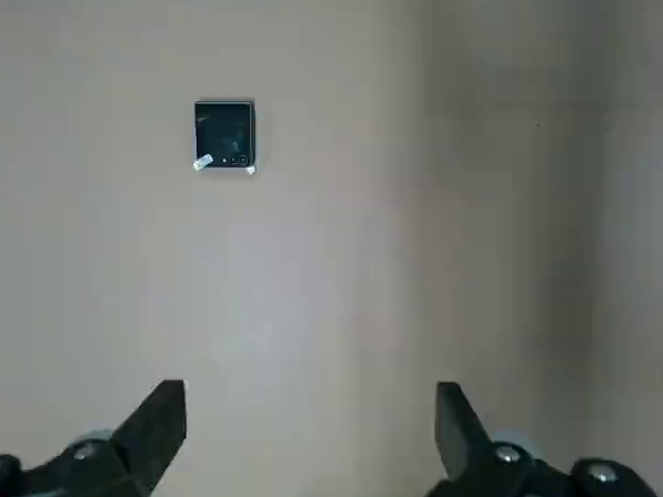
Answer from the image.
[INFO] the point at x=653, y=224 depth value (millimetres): 570
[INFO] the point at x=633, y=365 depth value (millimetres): 598
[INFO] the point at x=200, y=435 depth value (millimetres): 631
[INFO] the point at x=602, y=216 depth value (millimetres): 570
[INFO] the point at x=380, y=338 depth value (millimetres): 601
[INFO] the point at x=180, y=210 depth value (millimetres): 581
